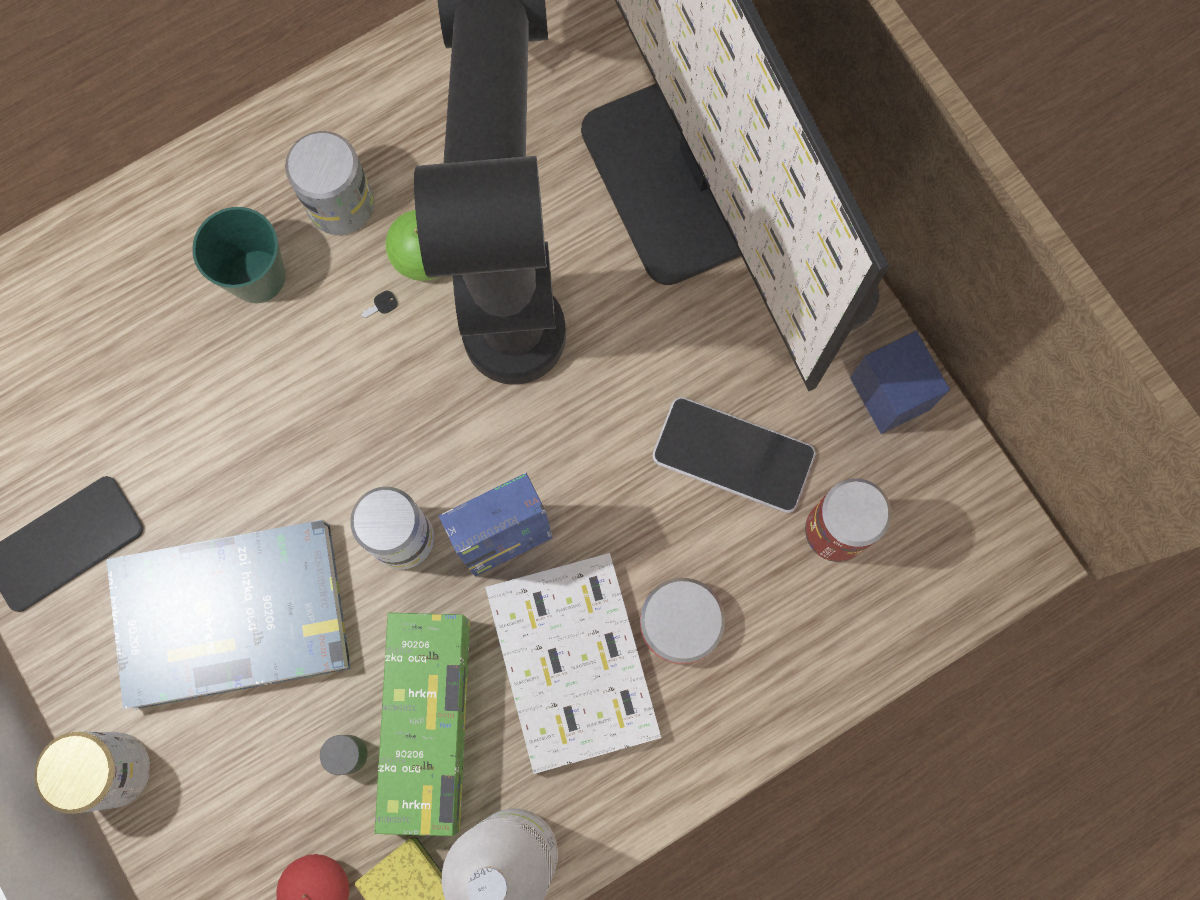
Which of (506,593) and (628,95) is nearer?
(506,593)

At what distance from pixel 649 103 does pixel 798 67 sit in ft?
0.608

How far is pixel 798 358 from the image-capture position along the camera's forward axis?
1330 millimetres

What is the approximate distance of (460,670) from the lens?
1307mm

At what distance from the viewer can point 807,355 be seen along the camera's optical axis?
129.3 cm

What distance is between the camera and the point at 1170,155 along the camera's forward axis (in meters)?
2.324

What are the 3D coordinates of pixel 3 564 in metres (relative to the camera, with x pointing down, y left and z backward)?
(0.118, 0.614, -1.393)

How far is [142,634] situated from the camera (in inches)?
53.18

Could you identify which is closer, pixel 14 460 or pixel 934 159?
pixel 934 159

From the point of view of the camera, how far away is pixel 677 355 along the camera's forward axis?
1.445m

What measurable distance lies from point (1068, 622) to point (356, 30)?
1567 mm

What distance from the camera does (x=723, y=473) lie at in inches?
55.50

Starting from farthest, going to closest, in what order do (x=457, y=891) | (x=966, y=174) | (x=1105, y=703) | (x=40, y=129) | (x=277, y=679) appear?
1. (x=40, y=129)
2. (x=1105, y=703)
3. (x=277, y=679)
4. (x=966, y=174)
5. (x=457, y=891)

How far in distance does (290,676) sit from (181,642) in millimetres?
115

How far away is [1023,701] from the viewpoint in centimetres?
213.3

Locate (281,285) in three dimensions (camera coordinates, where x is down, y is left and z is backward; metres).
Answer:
(-0.177, 0.342, -1.454)

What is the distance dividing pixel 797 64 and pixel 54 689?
989 mm

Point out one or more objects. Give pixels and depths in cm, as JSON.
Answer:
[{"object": "can", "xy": [330, 182], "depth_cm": 137.0}]
